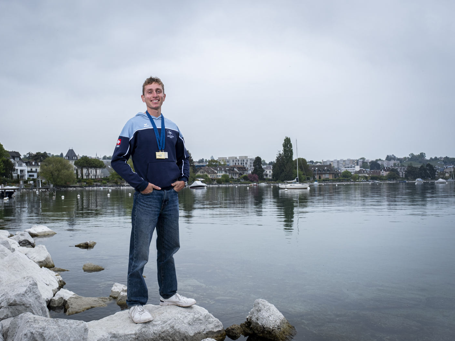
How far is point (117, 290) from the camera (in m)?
6.48
